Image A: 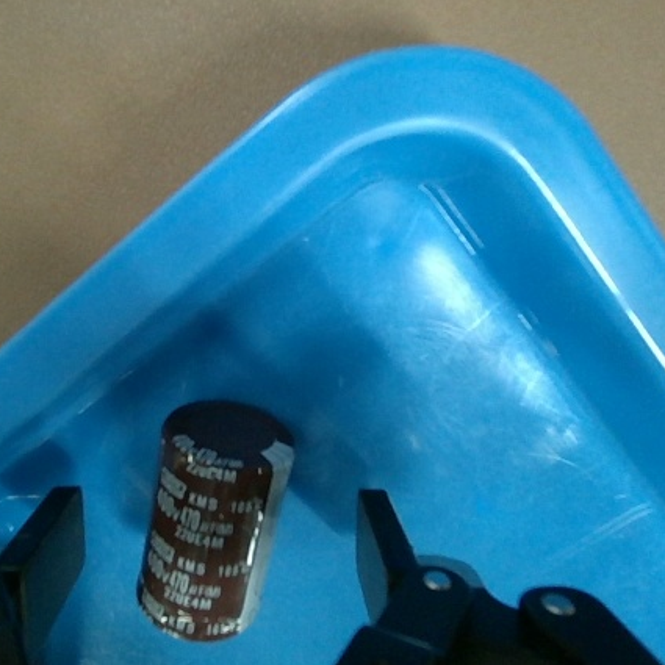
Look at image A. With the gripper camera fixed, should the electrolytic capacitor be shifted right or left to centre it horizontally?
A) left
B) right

B)

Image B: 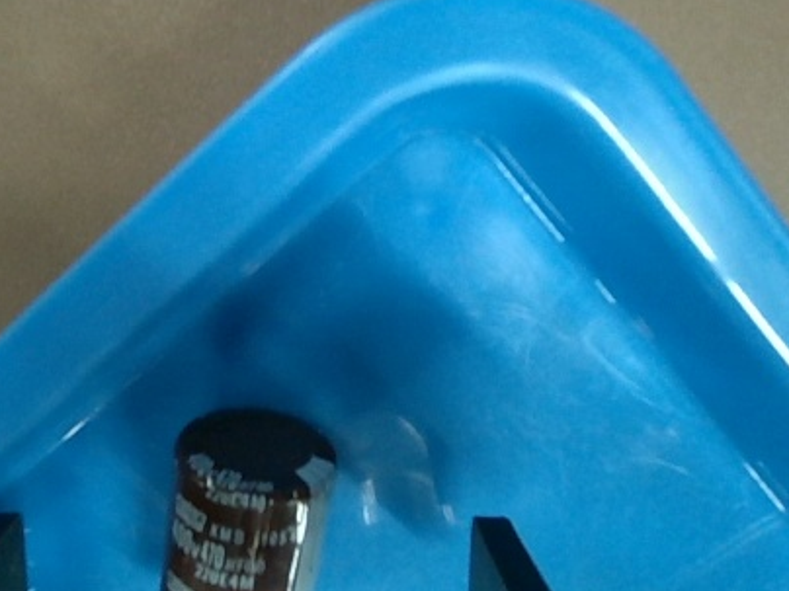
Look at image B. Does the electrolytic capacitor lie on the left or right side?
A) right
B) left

B)

